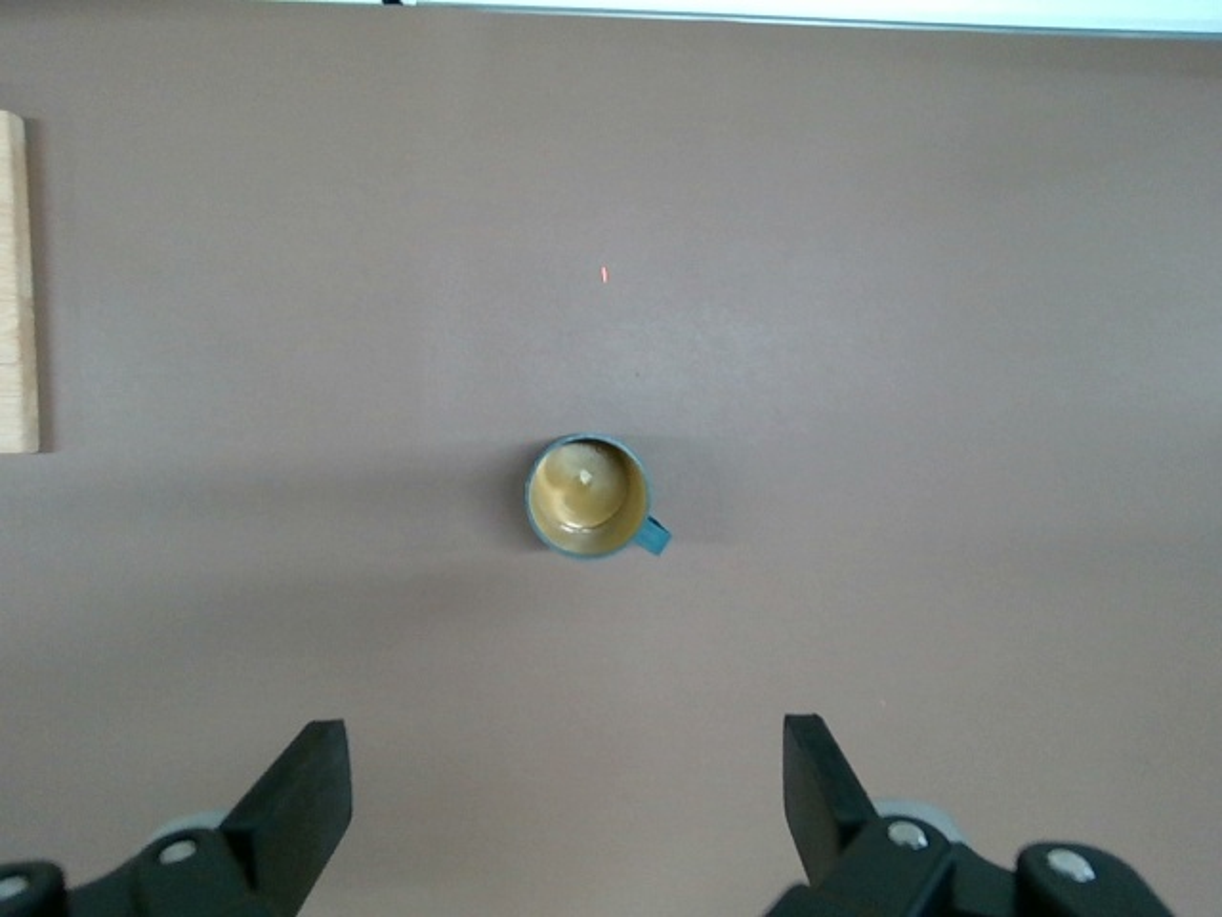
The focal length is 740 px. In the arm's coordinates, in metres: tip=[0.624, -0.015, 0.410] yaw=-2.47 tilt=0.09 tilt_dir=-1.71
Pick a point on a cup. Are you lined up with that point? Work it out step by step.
Cup: pixel (587, 482)
Going straight down, the gripper lands at: (562, 510)
Error right in the picture ≈ 0.018 m
Error up in the picture ≈ 0.021 m
Picture right, in the arm's axes = (cos(yaw), sin(yaw)) = (cos(-2.47), sin(-2.47)) = (-0.783, -0.622)
Picture up, in the arm's axes = (-sin(yaw), cos(yaw)) = (0.622, -0.783)
Move = error right · picture right + error up · picture up = 0.018 · (-0.783, -0.622) + 0.021 · (0.622, -0.783) = (-0.001, -0.028) m
Target = tip + move = (0.624, -0.015) + (-0.001, -0.028) = (0.623, -0.043) m
Distance to move = √((-0.001)² + (-0.028)²) = 0.028 m
Lined up (within 0.02 m)? 0.028 ≥ 0.02, so no
